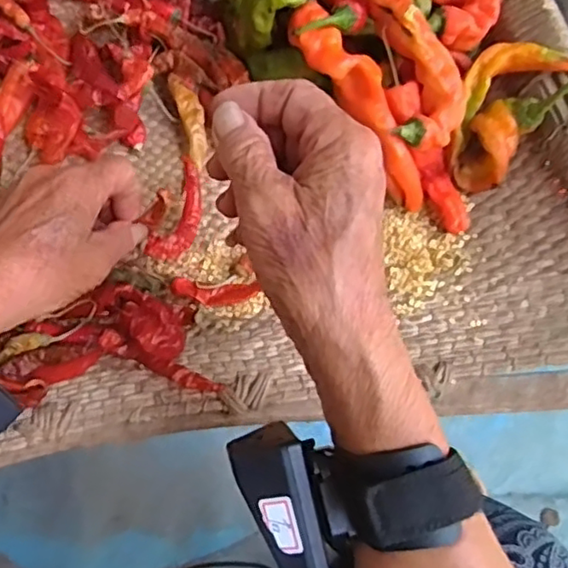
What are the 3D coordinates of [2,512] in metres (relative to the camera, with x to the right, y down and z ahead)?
(-0.330, 0.268, 0.707)

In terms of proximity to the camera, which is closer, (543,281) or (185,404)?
(185,404)

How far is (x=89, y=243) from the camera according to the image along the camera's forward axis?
32.7cm

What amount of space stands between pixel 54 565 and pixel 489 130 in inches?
24.90

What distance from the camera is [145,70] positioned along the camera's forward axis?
0.441 metres

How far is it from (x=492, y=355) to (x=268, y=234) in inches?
8.26

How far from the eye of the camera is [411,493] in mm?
227

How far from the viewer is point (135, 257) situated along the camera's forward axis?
16.67 inches

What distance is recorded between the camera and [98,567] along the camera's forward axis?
69.2 cm

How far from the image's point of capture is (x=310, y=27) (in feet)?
1.368

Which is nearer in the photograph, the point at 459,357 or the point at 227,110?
the point at 227,110

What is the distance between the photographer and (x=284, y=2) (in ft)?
1.356

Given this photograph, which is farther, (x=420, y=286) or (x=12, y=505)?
(x=12, y=505)

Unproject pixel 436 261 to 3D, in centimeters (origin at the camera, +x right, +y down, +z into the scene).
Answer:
(10.0, -1.5, 43.2)

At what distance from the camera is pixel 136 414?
355mm

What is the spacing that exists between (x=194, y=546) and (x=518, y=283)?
490mm

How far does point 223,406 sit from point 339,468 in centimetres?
11.8

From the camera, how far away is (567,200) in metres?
0.426

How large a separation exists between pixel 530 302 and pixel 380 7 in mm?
209

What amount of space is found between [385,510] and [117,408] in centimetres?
18.4

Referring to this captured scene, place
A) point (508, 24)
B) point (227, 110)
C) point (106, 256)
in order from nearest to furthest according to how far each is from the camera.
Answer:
point (227, 110) → point (106, 256) → point (508, 24)

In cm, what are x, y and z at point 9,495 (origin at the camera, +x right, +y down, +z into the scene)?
(-32.3, 24.9, 71.3)

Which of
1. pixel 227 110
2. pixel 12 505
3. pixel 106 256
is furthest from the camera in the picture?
pixel 12 505
